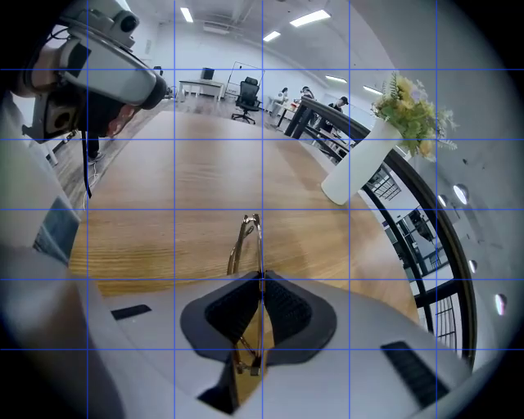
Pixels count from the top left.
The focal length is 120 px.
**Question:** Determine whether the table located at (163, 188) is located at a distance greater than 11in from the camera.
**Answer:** No.

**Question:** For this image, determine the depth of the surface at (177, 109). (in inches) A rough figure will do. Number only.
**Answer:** 89

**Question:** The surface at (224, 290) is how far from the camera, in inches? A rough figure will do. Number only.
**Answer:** 3

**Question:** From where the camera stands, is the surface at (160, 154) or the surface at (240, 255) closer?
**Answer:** surface at (240, 255)

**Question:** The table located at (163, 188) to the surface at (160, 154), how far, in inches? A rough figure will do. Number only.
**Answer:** 4

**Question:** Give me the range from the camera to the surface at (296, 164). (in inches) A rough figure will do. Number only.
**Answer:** 14

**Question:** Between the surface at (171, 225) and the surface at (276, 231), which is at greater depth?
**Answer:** surface at (276, 231)

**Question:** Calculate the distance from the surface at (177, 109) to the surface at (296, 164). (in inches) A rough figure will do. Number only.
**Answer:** 152

